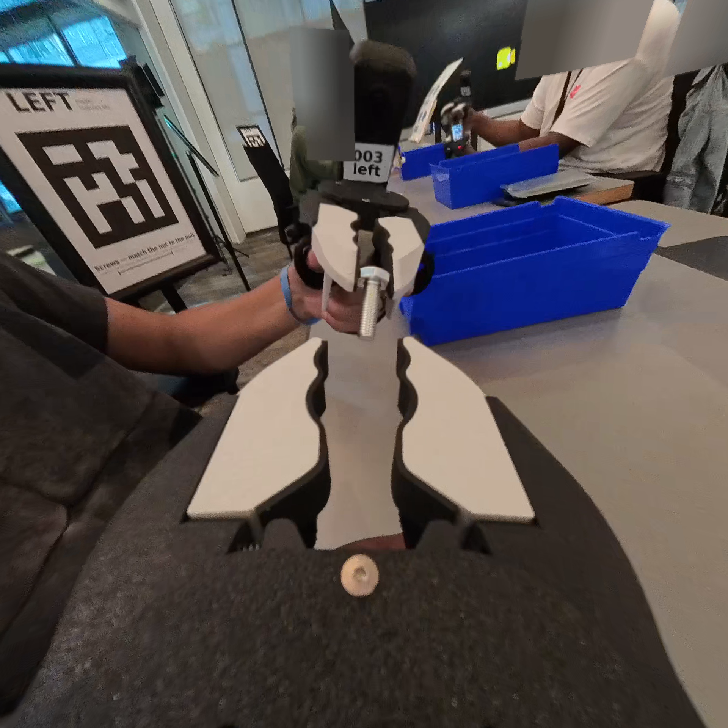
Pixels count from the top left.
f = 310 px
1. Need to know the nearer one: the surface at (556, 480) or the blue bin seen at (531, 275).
the surface at (556, 480)
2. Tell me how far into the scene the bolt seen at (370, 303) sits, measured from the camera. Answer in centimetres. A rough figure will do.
approx. 16 centimetres
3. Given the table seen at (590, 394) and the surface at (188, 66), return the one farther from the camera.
the surface at (188, 66)
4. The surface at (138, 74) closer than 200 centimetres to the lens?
no
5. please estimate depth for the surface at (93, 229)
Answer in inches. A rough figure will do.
approx. 19 inches
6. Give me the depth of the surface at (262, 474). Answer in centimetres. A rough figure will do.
approx. 7 centimetres
